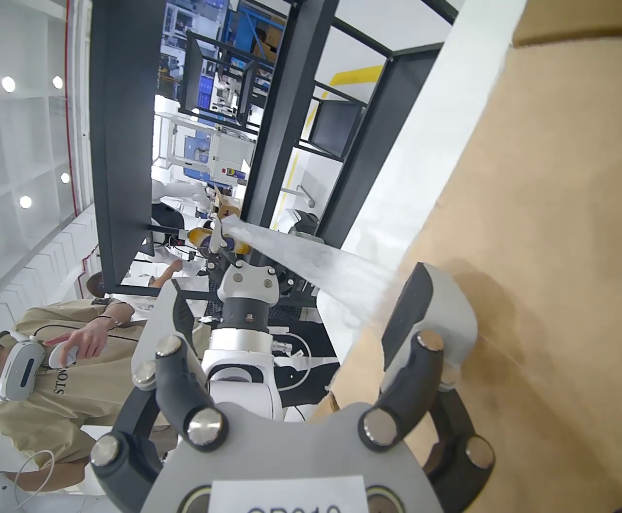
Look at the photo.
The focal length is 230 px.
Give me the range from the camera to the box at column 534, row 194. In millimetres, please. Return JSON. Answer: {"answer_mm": 83}
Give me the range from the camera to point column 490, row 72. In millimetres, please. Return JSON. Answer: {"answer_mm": 248}
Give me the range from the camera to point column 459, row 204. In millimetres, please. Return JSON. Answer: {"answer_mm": 111}
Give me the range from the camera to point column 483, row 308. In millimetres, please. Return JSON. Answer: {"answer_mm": 99}
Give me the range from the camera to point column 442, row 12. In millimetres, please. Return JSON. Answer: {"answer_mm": 414}
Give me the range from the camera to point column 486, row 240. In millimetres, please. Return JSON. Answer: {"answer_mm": 99}
